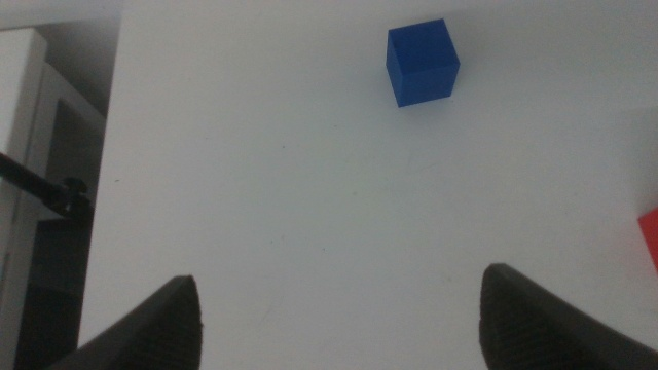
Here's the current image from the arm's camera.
Q: I need the actual distance from the spot at pixel x=586, y=291 to the spot at pixel x=122, y=95, not the on-screen one.
A: 45.3 cm
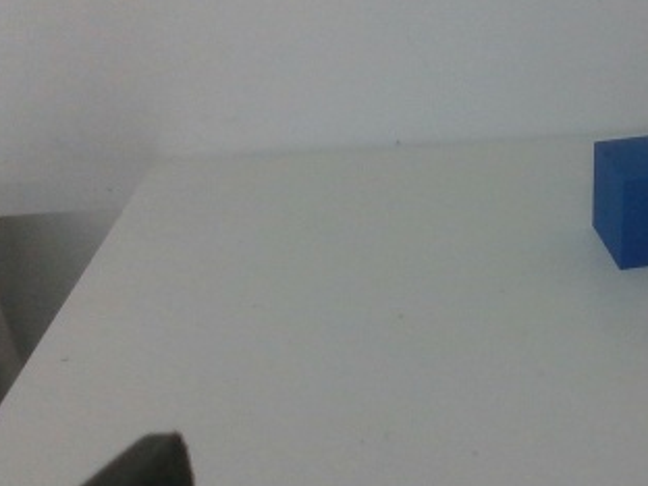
Q: I need the actual distance from the spot at pixel x=295, y=335 to the spot at pixel x=318, y=374, not the on-screen one.
A: 3.6 cm
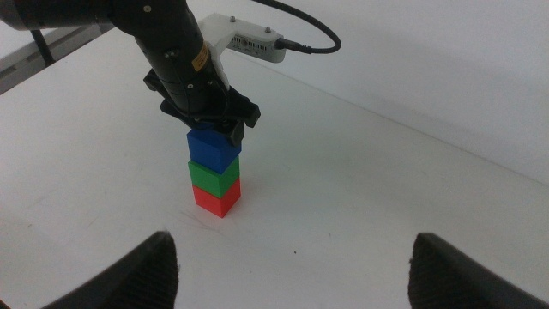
Q: I need the actual distance from the spot at pixel x=208, y=83 to the spot at pixel x=284, y=22, not the on-screen one.
A: 41.1 cm
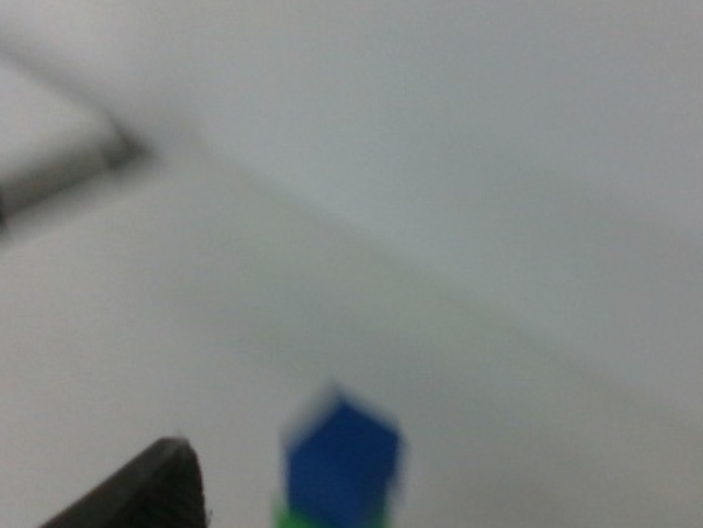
Q: I need the actual distance from the spot at pixel x=174, y=394 to the spot at pixel x=176, y=301, not the on-screen one.
A: 11.9 cm
